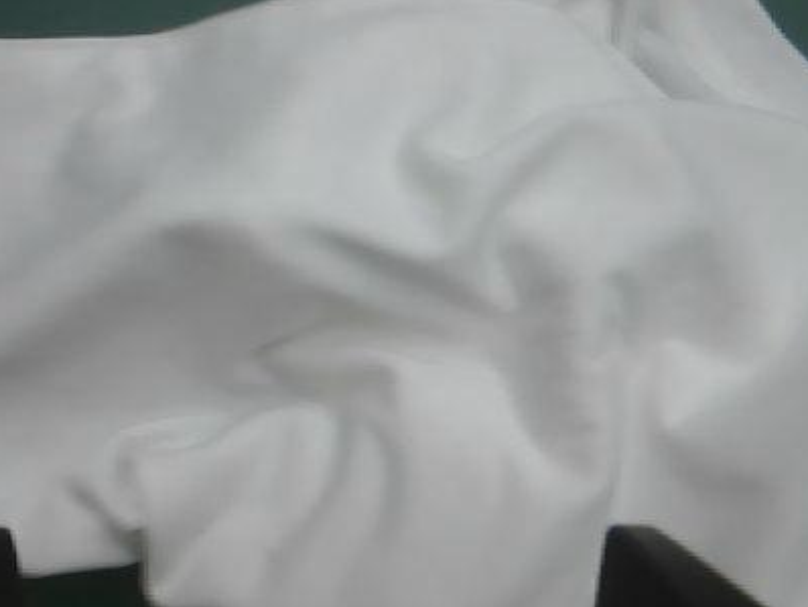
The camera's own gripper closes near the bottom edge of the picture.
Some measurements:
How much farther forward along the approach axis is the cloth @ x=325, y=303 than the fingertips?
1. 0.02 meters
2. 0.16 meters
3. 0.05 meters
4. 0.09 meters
2
